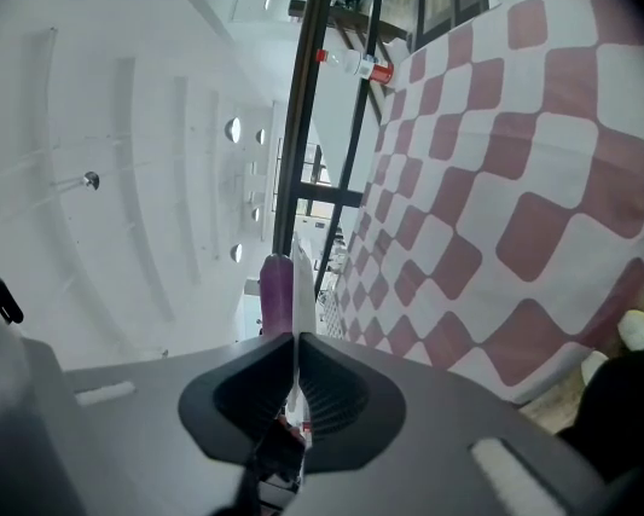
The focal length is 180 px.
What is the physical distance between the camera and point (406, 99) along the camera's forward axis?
355 mm

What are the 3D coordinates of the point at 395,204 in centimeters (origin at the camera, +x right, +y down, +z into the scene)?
(18.1, -12.7, 42.4)

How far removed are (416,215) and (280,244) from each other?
0.551 meters

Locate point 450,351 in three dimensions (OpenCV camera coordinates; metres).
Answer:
(0.194, 0.139, 0.235)

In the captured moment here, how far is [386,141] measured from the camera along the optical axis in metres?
0.467

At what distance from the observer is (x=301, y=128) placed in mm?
530

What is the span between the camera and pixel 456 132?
23.6 cm

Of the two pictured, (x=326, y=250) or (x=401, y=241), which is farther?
(x=326, y=250)

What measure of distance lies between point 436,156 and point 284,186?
0.501 m

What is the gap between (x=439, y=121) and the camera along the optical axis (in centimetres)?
26.8

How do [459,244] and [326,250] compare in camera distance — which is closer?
[459,244]

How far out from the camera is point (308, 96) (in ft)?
1.553

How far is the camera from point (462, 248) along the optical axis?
241mm

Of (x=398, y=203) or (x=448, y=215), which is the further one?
(x=398, y=203)

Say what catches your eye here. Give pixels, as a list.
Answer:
- eggplant (274, 295)

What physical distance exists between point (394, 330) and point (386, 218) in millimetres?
274

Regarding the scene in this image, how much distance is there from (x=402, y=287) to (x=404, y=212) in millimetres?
164

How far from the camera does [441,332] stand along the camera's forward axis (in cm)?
25.9
